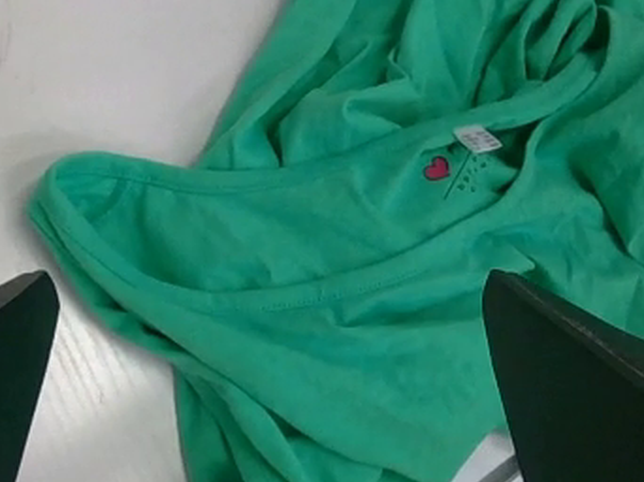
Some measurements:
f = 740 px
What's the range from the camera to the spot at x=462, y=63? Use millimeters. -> Approximately 385 millimeters
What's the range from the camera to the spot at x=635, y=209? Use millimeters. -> Approximately 388 millimeters
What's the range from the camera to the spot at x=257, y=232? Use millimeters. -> Approximately 315 millimeters
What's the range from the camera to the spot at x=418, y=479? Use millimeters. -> Approximately 317 millimeters
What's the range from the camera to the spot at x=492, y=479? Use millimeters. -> Approximately 372 millimeters
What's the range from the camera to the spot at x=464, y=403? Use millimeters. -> Approximately 315 millimeters
